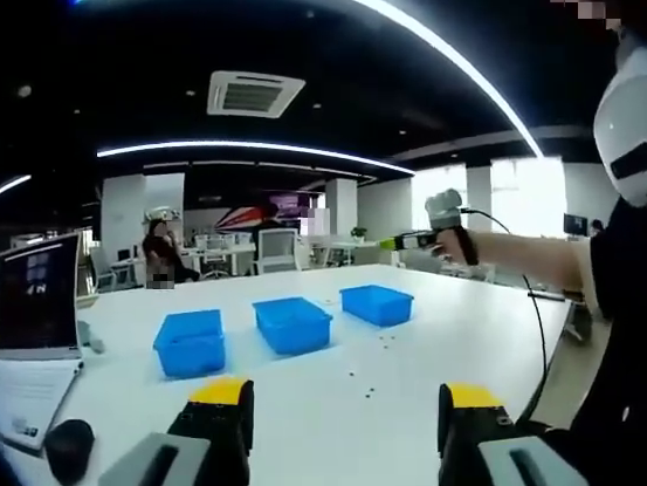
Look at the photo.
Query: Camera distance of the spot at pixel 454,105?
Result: 251.2 centimeters
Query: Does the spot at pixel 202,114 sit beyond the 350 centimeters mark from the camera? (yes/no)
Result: No
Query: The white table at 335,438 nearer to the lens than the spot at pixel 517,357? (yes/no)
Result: Yes
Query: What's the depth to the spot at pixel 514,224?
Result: 356.0 centimeters
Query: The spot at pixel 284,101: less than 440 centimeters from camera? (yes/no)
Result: Yes
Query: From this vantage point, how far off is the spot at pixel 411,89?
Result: 233.3 centimeters
